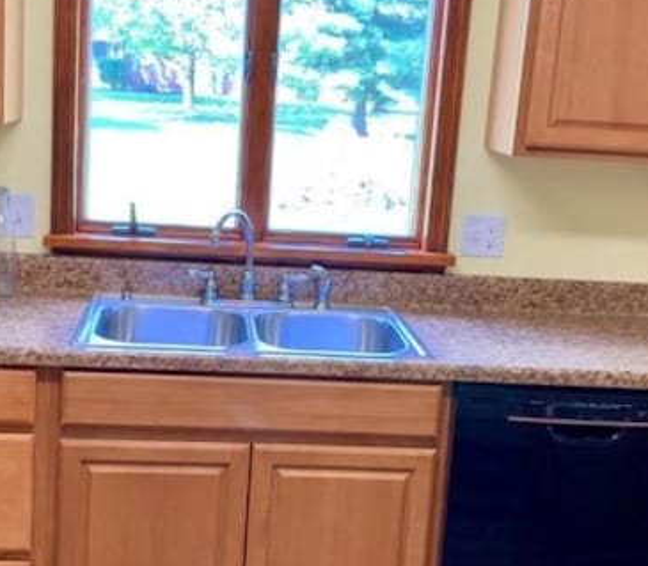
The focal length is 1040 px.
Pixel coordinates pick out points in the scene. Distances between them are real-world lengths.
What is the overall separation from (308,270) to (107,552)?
0.91 metres

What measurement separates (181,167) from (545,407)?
1147 mm

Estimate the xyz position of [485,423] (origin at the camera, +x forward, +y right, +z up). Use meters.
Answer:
(2.29, 0.35, -0.31)

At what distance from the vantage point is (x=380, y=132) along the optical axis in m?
2.84

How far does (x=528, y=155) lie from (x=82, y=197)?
116 cm

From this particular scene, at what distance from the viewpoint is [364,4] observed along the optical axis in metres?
2.76

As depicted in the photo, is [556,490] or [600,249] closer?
[556,490]

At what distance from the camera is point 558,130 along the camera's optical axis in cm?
253

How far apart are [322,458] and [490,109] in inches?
42.0

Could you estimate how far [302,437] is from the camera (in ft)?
7.48

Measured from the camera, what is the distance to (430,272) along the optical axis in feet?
9.23

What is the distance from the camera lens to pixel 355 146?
2839 millimetres

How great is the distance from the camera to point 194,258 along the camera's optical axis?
2737mm

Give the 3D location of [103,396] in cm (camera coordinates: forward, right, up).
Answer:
(220, -47, -24)

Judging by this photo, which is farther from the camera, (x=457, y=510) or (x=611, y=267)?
(x=611, y=267)

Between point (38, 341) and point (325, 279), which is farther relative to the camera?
point (325, 279)

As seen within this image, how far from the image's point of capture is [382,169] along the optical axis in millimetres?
2863

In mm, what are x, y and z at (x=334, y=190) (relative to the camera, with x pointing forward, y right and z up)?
(2849, 28, 252)

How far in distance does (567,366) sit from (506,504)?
0.34 meters

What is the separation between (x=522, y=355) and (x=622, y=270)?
0.66 m

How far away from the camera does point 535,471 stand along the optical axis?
91.6 inches
